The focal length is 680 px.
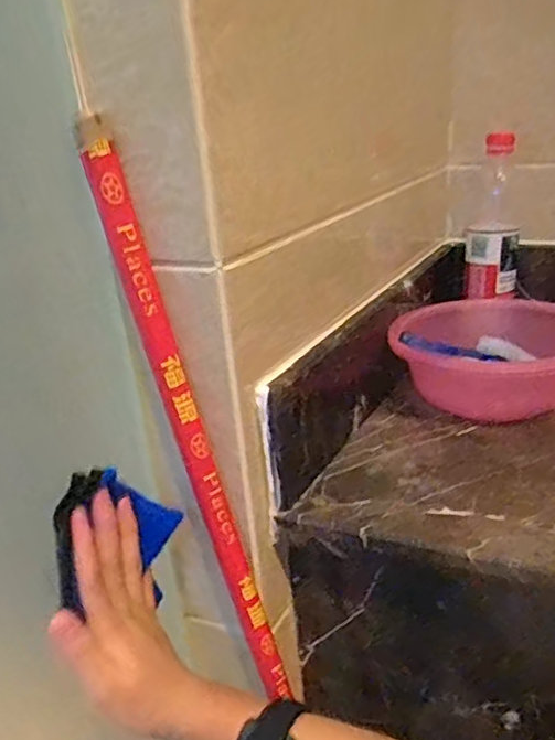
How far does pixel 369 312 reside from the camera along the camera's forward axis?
62.5 cm

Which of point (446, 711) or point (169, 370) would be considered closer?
point (169, 370)

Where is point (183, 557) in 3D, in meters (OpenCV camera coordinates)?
(-0.075, 0.150, 0.533)

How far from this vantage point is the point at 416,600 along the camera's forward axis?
0.50 metres

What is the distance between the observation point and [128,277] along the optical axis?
1.412 ft

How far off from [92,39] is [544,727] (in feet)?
1.83

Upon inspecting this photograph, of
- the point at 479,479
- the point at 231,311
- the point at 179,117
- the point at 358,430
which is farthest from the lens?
the point at 358,430

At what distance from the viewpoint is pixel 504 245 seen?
0.79 metres

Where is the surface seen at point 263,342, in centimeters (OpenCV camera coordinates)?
(-1.0, -1.9, 48.8)

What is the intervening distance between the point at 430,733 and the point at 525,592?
0.21 metres

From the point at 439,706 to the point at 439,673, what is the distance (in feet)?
0.12

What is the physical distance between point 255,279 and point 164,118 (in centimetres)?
11.3

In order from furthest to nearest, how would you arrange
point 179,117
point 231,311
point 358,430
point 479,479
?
point 358,430 → point 479,479 → point 231,311 → point 179,117

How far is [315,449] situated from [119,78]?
28.5 centimetres

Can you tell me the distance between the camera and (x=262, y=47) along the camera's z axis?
0.92 metres

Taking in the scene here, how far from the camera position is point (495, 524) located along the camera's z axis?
0.47 metres

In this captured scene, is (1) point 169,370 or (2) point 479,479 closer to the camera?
(1) point 169,370

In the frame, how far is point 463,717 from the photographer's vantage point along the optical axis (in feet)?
1.71

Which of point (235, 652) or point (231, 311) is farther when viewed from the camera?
point (235, 652)

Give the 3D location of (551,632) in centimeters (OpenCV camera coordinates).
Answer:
(18.8, 18.0, 43.9)

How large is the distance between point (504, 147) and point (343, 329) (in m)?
0.36

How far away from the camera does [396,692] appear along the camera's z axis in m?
0.55

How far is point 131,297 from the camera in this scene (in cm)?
43.5
